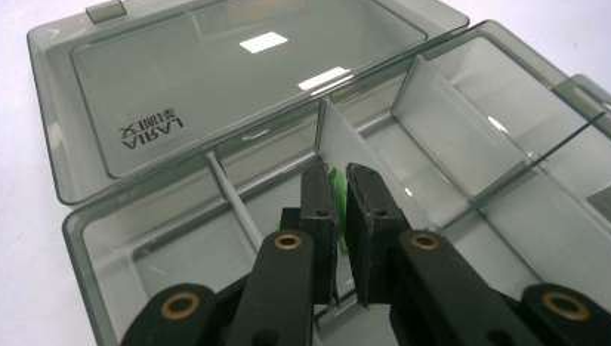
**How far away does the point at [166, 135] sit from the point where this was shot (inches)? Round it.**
6 in

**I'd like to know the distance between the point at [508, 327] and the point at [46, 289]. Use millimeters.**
156 mm

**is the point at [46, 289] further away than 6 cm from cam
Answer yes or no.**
yes

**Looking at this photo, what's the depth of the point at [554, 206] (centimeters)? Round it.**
12 cm

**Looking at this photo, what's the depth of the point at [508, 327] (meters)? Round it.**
0.04 m

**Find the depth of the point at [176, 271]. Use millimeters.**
130 mm

